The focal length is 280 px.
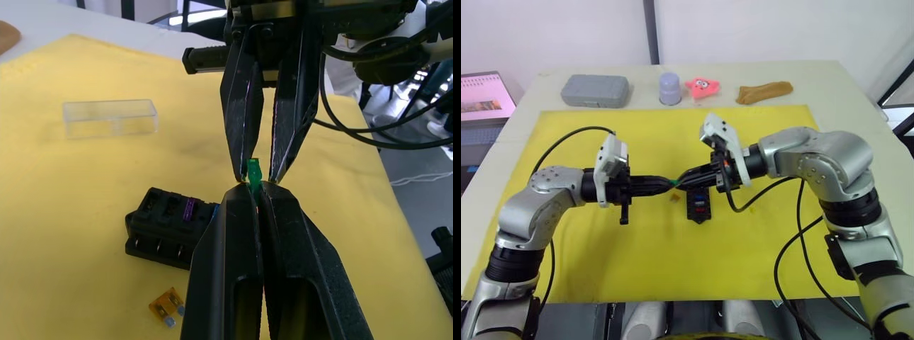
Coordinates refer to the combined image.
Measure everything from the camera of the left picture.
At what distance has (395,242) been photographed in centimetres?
25.1

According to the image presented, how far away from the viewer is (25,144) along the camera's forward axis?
26.0 cm

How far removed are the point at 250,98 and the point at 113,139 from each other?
0.698ft

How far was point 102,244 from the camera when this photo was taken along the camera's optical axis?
197mm

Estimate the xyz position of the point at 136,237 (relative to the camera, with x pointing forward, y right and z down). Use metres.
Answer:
(0.191, -0.061, 0.047)

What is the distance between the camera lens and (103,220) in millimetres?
212

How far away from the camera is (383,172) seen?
1.102ft

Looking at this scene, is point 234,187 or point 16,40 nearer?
point 234,187

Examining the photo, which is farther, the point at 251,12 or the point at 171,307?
the point at 171,307

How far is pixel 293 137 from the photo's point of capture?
0.331 feet

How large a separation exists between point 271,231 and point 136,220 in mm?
136

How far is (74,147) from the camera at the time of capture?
0.880ft

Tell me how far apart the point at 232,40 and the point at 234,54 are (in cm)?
1.7

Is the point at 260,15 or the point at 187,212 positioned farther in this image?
the point at 187,212

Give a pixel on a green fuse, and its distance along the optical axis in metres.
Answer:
(254, 170), 0.093 metres

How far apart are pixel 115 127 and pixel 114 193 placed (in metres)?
0.096

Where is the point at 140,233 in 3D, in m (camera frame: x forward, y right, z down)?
(0.184, -0.056, 0.043)

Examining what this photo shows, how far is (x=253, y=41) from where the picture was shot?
0.416ft
